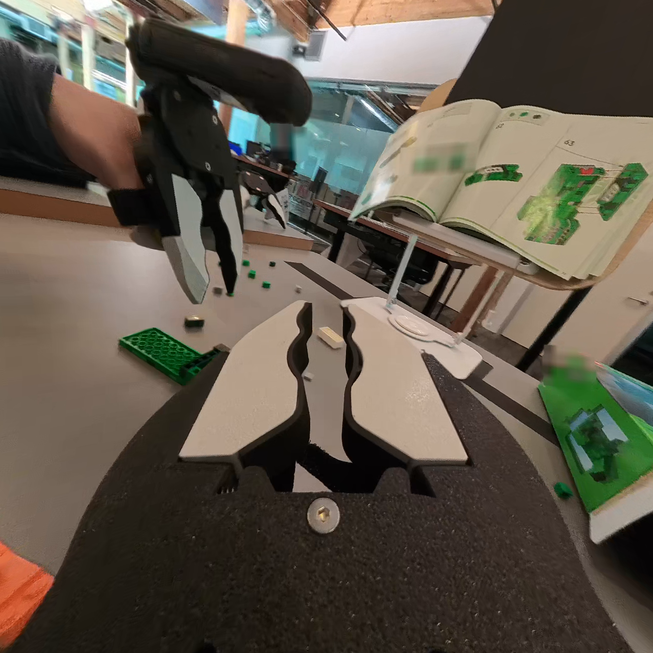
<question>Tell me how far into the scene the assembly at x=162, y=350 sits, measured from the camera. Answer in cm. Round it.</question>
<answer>22 cm</answer>
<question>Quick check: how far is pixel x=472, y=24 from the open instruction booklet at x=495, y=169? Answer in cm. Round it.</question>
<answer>454 cm</answer>
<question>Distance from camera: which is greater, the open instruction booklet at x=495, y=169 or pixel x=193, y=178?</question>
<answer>the open instruction booklet at x=495, y=169</answer>
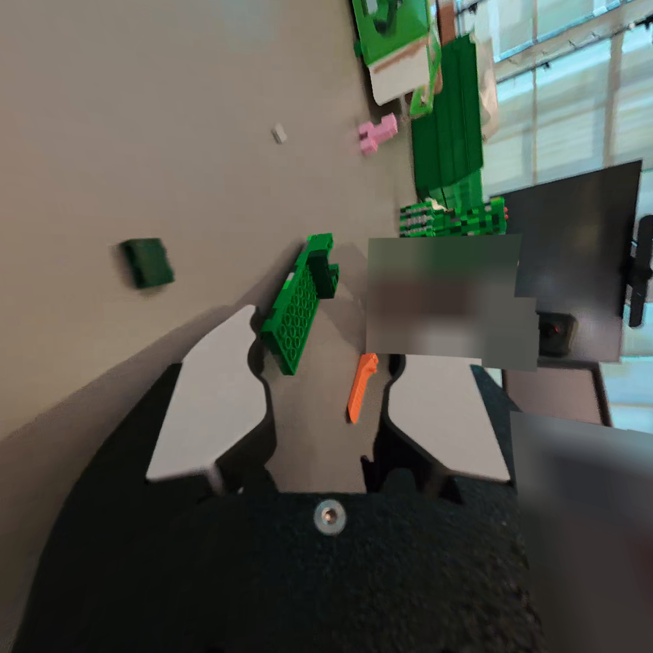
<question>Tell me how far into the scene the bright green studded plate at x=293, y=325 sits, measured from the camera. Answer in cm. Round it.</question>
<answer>14 cm</answer>
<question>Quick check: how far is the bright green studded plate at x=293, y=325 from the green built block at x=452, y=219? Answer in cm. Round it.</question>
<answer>39 cm</answer>
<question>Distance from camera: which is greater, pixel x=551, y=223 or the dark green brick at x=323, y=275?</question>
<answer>pixel x=551, y=223</answer>
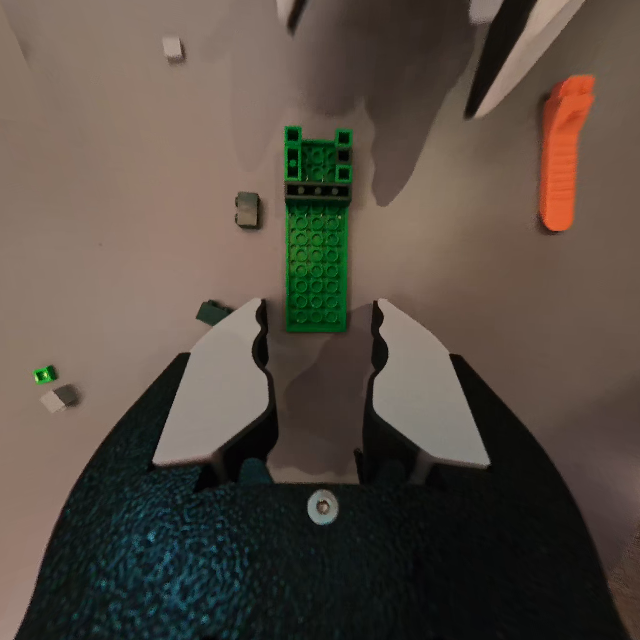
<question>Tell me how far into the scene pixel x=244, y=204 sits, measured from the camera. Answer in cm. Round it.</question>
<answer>13 cm</answer>
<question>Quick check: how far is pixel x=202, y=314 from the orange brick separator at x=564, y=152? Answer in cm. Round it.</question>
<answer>21 cm</answer>
